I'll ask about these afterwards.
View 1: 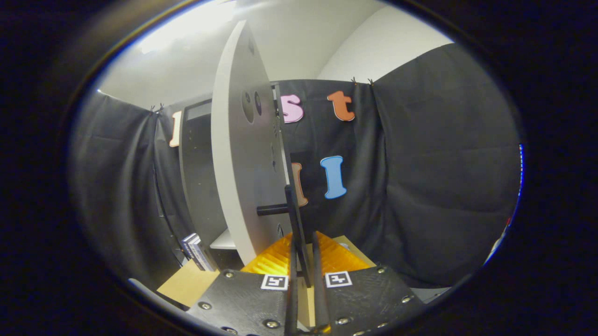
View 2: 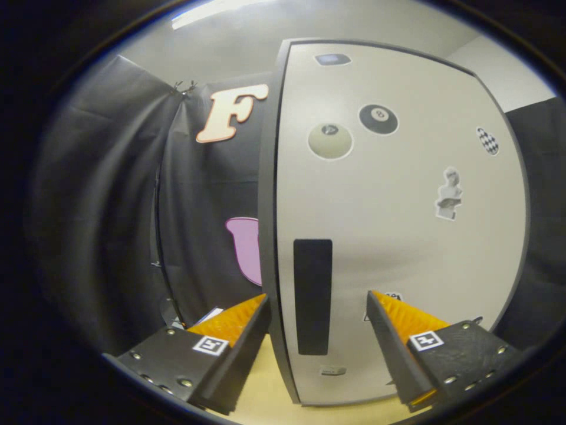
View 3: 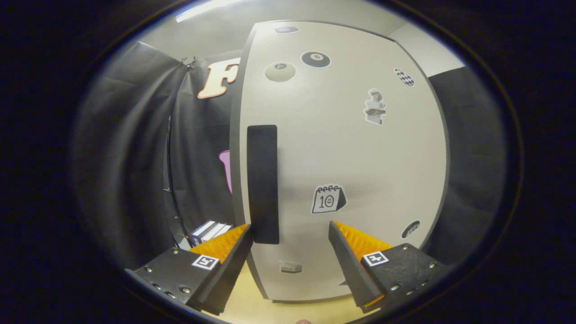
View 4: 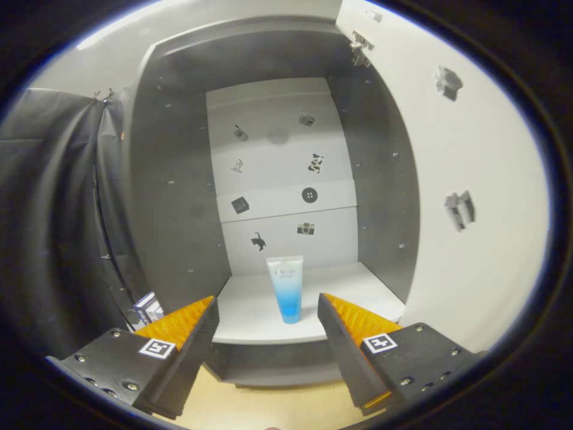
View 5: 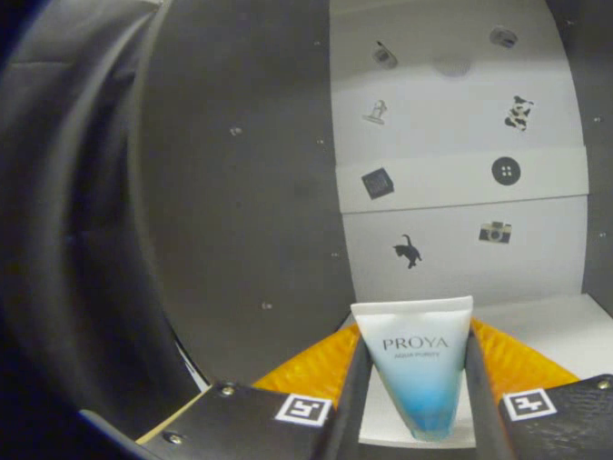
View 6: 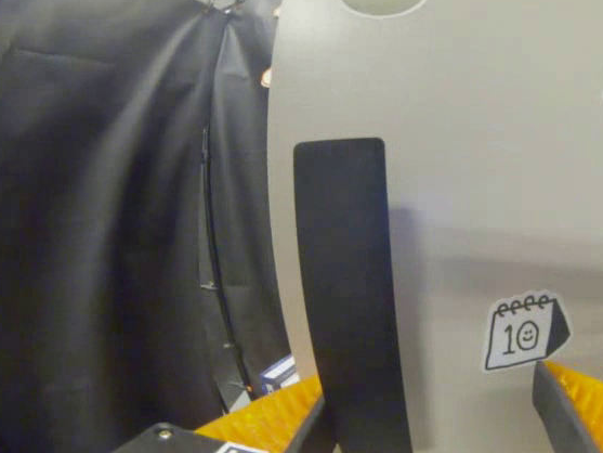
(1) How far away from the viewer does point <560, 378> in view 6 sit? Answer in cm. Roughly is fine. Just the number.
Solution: 10
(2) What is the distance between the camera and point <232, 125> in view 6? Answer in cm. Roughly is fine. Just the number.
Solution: 83
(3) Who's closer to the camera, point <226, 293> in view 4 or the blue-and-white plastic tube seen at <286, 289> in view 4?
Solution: blue-and-white plastic tube seen at <286, 289> in view 4
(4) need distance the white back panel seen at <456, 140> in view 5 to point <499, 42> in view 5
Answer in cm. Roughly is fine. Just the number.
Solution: 18
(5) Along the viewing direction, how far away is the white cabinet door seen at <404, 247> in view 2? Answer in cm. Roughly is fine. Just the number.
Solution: 14
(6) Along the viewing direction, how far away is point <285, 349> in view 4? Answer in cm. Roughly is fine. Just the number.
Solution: 34
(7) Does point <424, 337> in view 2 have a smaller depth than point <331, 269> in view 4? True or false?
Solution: true
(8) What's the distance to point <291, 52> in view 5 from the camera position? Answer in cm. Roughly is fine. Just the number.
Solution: 27
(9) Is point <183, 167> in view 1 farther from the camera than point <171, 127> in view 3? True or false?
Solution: false
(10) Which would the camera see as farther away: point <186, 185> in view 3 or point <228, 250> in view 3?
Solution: point <186, 185> in view 3
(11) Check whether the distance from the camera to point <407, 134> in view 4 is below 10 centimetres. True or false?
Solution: false
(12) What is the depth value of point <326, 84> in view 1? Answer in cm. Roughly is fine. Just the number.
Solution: 92
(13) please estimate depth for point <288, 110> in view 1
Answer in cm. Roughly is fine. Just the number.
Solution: 86
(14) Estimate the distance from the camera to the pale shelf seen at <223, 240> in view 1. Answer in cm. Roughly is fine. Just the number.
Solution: 47
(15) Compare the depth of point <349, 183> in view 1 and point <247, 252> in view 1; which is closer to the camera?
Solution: point <247, 252> in view 1
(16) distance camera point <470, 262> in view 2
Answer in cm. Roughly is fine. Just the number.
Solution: 13
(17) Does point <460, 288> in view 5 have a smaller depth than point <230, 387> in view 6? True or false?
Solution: true
